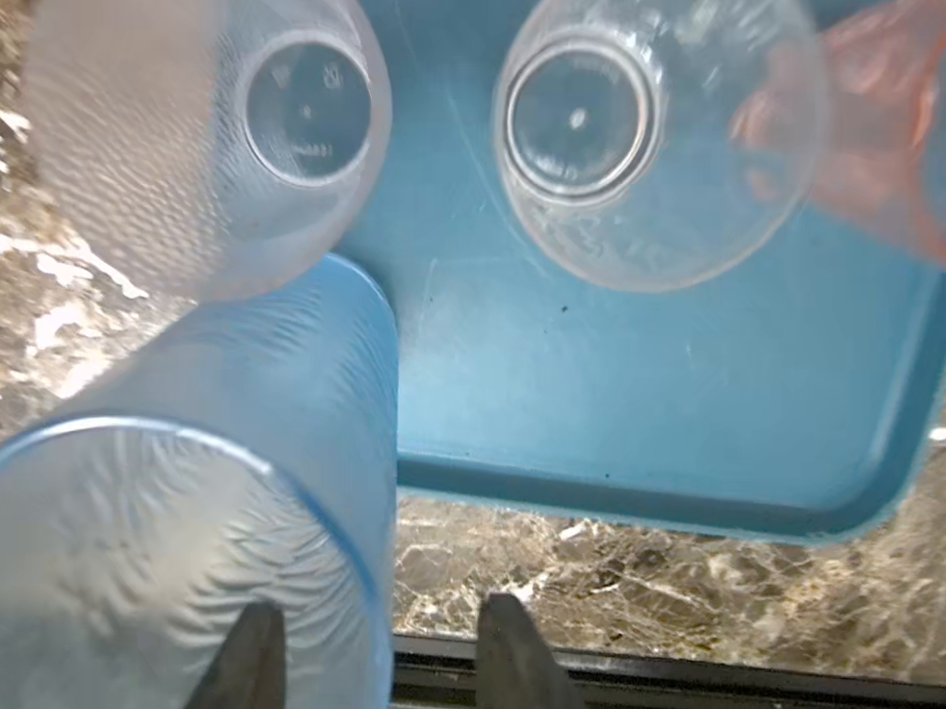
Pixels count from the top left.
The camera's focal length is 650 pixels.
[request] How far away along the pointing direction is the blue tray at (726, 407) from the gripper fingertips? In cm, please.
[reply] 13.6 cm
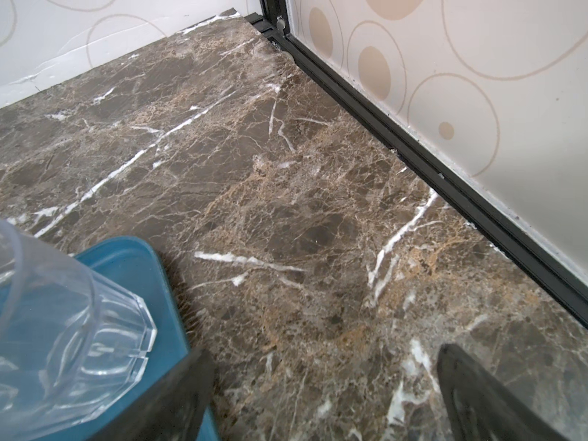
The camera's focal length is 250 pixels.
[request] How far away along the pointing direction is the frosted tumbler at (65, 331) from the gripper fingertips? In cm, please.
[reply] 0.9 cm
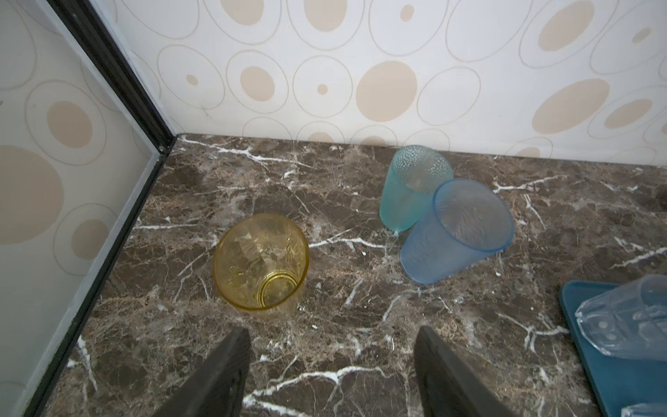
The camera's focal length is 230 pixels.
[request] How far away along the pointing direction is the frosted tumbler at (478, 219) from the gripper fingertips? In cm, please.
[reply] 17.5 cm
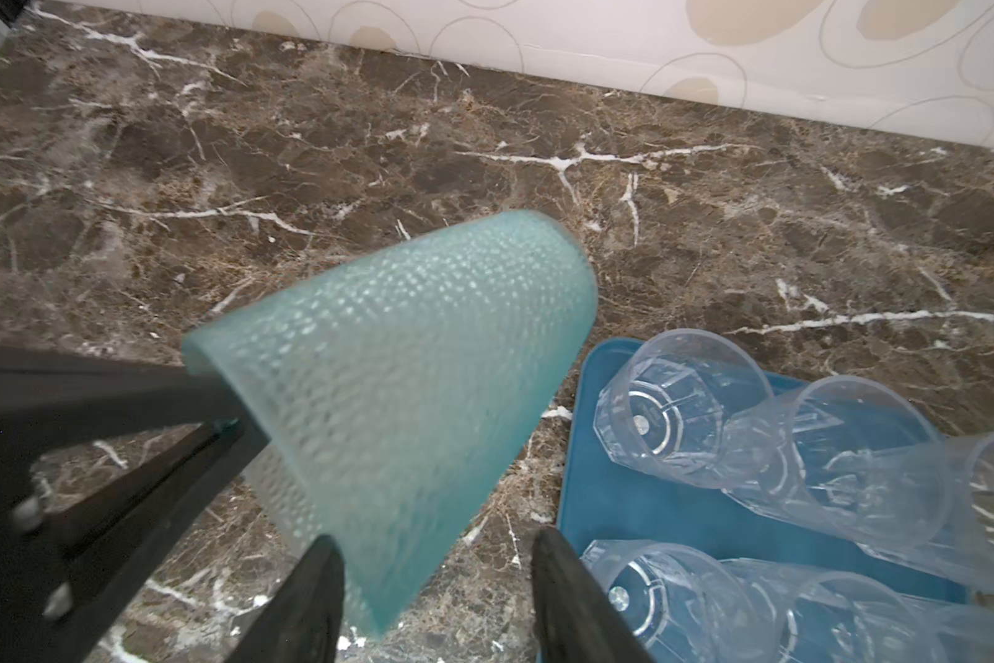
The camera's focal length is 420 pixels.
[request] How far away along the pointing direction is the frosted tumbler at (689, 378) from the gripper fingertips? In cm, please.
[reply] 17.6 cm
